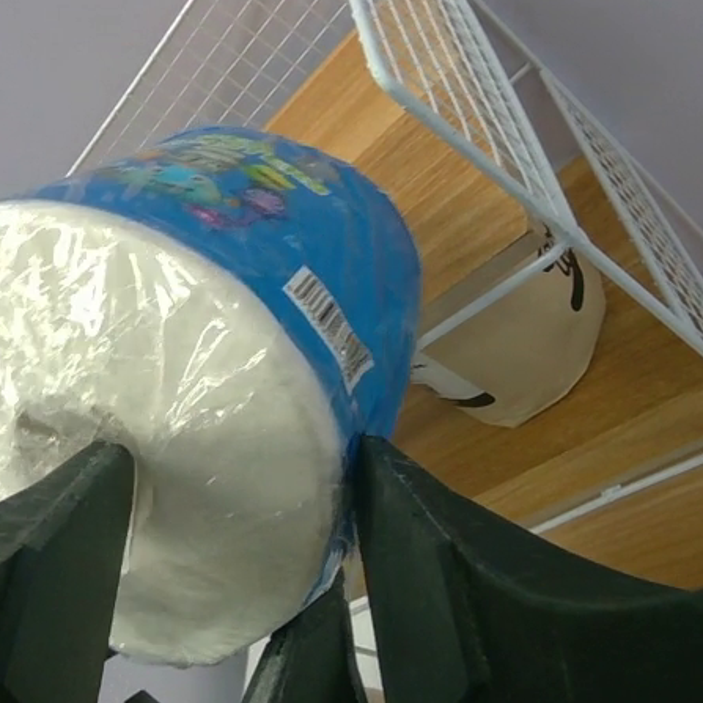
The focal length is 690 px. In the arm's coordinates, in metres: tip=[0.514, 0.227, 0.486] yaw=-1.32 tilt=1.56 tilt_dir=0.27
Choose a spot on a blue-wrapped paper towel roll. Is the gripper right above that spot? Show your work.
Blue-wrapped paper towel roll: at (164, 305)
Going straight down, the gripper lands at: (240, 442)
Offset right in the image: about 0.022 m, after correcting for the viewing angle (in raw pixels, the point is left of the landing spot)
Offset up in the image: about 0.005 m
Image right, in the arm's axes = (cos(yaw), sin(yaw)) = (cos(-1.32), sin(-1.32)) = (0.248, -0.969)
Image up, in the arm's axes = (-sin(yaw), cos(yaw)) = (0.969, 0.248)
Move = offset right * image right + offset up * image up = 0.022 * (0.248, -0.969) + 0.005 * (0.969, 0.248) = (0.010, -0.020) m
New position = tip + move = (0.514, 0.227) + (0.010, -0.020) = (0.524, 0.207) m
Distance to move = sqrt(0.010^2 + (-0.020)^2) = 0.022 m
Lined up (within 0.02 m)? 0.022 >= 0.02, so no
